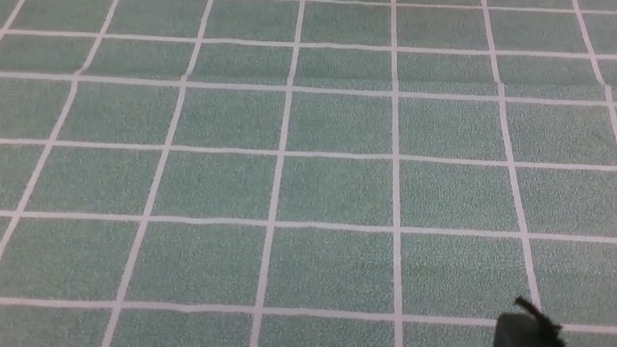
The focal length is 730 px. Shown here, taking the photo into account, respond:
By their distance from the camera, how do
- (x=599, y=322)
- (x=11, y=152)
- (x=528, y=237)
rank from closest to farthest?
(x=599, y=322), (x=528, y=237), (x=11, y=152)

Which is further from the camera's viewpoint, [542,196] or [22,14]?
[22,14]

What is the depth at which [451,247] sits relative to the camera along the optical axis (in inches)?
10.87

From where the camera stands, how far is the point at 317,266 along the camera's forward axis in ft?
0.883

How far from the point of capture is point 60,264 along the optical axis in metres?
0.269

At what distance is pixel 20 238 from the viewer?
0.277 metres

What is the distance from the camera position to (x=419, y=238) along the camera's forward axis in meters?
0.279

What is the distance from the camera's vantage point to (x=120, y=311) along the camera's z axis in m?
0.254

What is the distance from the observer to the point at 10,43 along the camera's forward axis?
1.198ft

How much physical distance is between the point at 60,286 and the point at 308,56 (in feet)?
0.541

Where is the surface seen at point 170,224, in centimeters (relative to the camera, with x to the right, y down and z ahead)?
(-5.3, 2.0, 28.3)

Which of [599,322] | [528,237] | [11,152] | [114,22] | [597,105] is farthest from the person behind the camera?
[114,22]

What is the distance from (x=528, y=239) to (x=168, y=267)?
5.40 inches

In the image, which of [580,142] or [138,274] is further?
[580,142]

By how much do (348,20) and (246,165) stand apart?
120 millimetres

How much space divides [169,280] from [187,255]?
0.013 m

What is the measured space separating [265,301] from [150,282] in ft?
0.139

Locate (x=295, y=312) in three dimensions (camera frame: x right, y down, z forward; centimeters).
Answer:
(-0.5, 4.9, 25.5)

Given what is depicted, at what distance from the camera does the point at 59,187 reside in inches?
11.66

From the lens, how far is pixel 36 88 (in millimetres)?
340

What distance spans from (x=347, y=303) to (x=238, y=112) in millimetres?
114

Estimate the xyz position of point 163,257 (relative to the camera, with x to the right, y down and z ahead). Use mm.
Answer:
(-54, 31, 271)

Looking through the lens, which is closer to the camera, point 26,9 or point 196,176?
point 196,176
